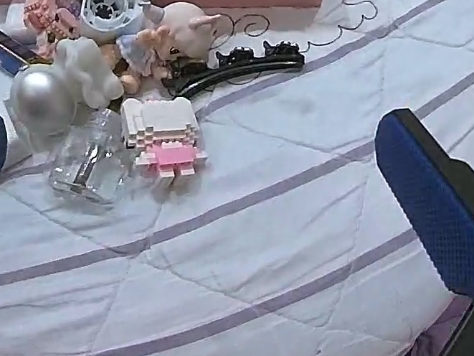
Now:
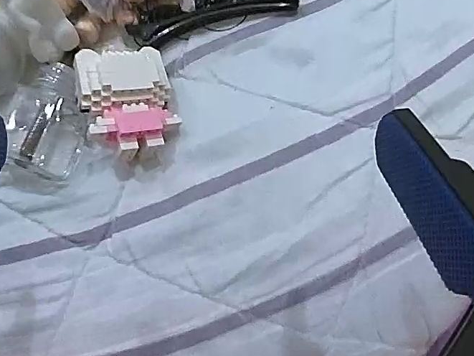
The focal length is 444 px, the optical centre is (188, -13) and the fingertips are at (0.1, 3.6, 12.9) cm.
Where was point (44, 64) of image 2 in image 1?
[94, 110]
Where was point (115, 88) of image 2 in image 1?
[156, 129]
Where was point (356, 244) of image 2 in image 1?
[346, 253]
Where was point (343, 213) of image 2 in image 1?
[337, 229]
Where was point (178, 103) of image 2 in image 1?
[205, 142]
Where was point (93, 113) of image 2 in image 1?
[137, 149]
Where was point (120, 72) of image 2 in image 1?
[160, 116]
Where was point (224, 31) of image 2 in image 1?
[242, 85]
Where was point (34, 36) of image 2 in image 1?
[86, 87]
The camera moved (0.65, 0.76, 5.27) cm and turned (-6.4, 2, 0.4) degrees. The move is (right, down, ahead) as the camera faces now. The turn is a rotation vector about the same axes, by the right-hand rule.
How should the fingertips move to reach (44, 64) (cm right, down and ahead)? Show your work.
Same point in image 1: (94, 110)
Lens distortion: small
With the camera's turn undone = (94, 110) rotated by (6.4, -2, -0.4) degrees = (81, 59)
Parallax in x = 81 - 44 = 37 px
Pixels from centre = 81 - 188 = -107 px
Depth = (focal length * move right - pixels from centre * move ahead) / parallax = (444 * 0.65 - (-107) * 5.27) / 37 = (288.6 - (-563.89)) / 37 = 852.49 / 37 = 23.0 cm
Right of the camera ~ -7.9 cm
Down from the camera ~ 4.2 cm
From the fingertips = (right, down, depth) - fingertips = (-7.9, 4.2, 23.0) - (0.1, 3.6, 12.9) = (-8.0, 0.6, 10.1) cm
Is that point where the fingertips would close? no
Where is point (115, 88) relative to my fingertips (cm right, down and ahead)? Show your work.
Same point in image 1: (156, 129)
Lens distortion: too large to triangulate
Depth ~ 18.9 cm
Right of the camera = (x - centre x) * depth / focal length = (115 - 188) * 18.9 / 444 = -3.1 cm
Down from the camera = (y - centre y) * depth / focal length = (88 - (-13)) * 18.9 / 444 = 4.3 cm
From the fingertips = (right, down, depth) - fingertips = (-3.1, 4.3, 18.9) - (0.1, 3.6, 12.9) = (-3.2, 0.7, 6.0) cm
Is that point where the fingertips would close? no
